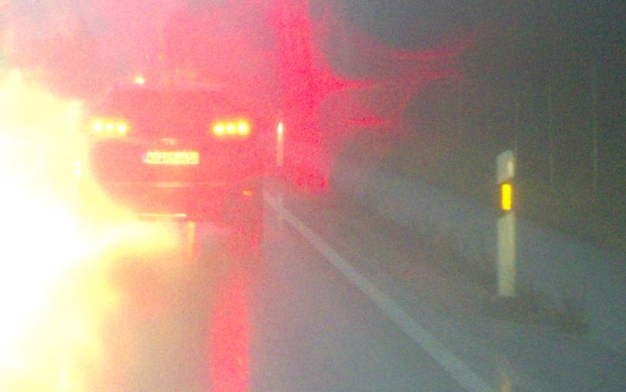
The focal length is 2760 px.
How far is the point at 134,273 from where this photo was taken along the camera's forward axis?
2452 cm

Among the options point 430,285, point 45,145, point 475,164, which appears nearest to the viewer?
point 475,164

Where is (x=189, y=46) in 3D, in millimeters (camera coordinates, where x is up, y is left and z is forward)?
(1322, 1096, 24488)

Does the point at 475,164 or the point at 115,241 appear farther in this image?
the point at 115,241

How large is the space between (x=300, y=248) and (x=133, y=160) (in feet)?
5.49

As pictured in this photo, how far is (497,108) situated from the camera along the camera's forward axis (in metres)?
20.3

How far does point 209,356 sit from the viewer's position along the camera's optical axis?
967 inches

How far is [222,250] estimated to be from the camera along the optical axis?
80.7ft

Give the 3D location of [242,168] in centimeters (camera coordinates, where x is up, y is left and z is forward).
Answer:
(24, 62, 2452)

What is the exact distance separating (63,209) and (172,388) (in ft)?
6.05

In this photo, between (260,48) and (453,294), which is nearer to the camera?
(453,294)

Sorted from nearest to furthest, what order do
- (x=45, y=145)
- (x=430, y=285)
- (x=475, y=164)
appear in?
(x=475, y=164), (x=430, y=285), (x=45, y=145)

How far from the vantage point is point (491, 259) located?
2005 centimetres

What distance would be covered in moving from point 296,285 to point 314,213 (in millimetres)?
655

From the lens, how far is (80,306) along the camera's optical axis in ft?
80.2

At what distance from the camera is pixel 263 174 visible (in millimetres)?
24539

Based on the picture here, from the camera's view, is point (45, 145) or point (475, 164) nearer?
point (475, 164)

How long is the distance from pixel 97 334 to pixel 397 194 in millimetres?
5160

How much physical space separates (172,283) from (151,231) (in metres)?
0.49

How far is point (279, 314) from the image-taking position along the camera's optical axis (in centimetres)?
2444

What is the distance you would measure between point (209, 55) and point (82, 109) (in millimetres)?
1223

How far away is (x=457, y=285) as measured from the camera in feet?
66.4

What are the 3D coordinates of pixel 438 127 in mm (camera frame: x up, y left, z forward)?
(504, -919, 20253)
